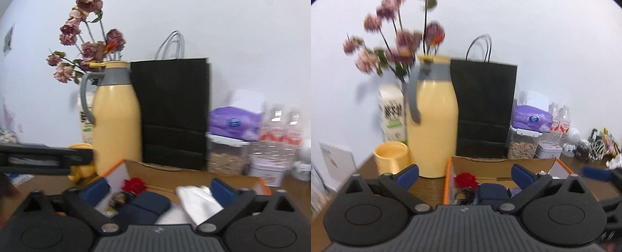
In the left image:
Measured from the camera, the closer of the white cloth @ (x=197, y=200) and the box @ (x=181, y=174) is the white cloth.
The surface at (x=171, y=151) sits 49.6 centimetres from the camera.
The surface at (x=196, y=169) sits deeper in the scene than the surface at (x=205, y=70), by 6.6 centimetres.
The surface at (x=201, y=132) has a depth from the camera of 44.6 centimetres.
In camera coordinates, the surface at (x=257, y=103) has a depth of 39.6 centimetres.
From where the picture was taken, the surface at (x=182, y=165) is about 48.5 centimetres away.
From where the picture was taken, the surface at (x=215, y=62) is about 49.3 centimetres away.
